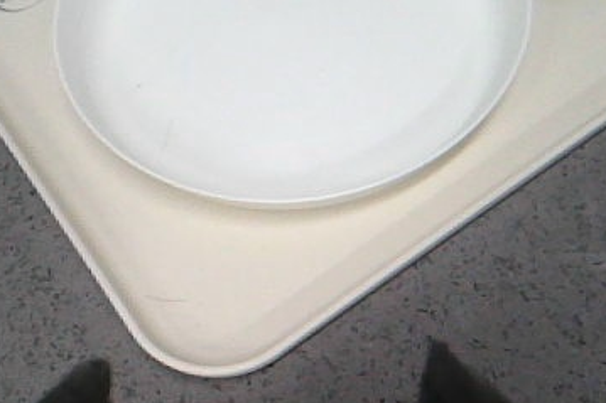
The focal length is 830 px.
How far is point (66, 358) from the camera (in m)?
0.281
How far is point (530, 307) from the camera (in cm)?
27.2
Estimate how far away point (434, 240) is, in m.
0.279
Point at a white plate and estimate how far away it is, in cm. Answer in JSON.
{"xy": [284, 32], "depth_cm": 33.4}
